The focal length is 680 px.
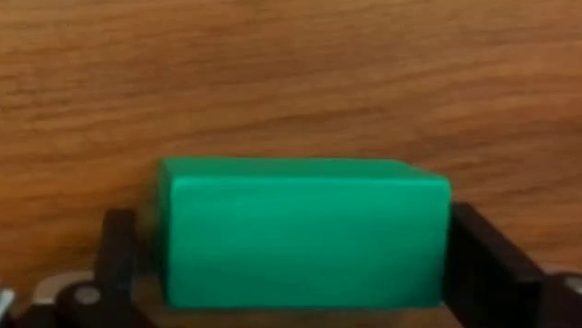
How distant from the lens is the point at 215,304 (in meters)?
0.140

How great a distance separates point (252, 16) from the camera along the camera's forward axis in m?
0.163

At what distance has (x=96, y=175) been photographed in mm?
159

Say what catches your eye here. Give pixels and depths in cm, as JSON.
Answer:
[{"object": "green block", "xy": [307, 240], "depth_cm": 14.3}]

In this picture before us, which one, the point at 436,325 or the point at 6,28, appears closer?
the point at 6,28

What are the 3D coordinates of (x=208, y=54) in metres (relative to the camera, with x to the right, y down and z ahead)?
(-0.020, -0.026, 0.161)

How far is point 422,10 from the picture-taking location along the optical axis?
6.79 inches

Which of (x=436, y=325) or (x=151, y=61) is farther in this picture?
(x=436, y=325)

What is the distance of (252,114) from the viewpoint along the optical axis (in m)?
0.167

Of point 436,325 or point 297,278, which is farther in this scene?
point 436,325

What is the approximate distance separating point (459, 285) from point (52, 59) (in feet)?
0.354

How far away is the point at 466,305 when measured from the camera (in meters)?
0.161

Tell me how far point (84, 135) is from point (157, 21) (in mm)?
32

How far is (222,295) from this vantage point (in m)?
0.140

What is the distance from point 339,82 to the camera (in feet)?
0.559

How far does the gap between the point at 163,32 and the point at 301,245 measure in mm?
59

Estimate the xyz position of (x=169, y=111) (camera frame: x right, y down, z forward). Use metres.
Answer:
(-0.029, -0.013, 0.161)

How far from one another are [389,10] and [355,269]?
0.065 m
